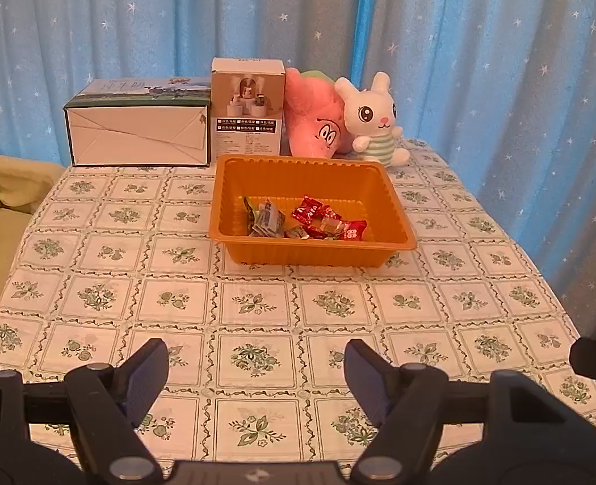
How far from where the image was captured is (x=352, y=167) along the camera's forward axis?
69.3 centimetres

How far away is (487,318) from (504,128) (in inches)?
27.04

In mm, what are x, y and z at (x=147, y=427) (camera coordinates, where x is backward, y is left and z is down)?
(-369, 144, 182)

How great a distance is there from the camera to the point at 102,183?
0.699 m

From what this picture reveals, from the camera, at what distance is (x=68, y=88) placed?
1063 millimetres

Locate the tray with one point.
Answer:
[398,218]

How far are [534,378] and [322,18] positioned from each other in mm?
802

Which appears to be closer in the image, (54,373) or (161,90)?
(54,373)

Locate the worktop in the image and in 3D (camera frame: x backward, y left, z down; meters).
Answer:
[268,304], at (-0.527, 0.037, 0.077)

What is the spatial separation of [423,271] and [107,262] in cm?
45.3

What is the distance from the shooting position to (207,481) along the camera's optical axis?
0.183 ft

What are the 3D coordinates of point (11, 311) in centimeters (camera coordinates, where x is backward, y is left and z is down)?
(-44.3, 36.0, 8.8)

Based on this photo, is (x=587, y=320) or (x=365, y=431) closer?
(x=365, y=431)

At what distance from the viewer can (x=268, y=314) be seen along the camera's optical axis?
51.3 centimetres

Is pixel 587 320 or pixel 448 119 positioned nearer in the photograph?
pixel 448 119

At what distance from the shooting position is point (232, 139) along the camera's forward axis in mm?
780

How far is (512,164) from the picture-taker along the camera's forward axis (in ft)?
3.412

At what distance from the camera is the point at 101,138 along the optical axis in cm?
71.4

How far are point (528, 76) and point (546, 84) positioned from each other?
53 mm
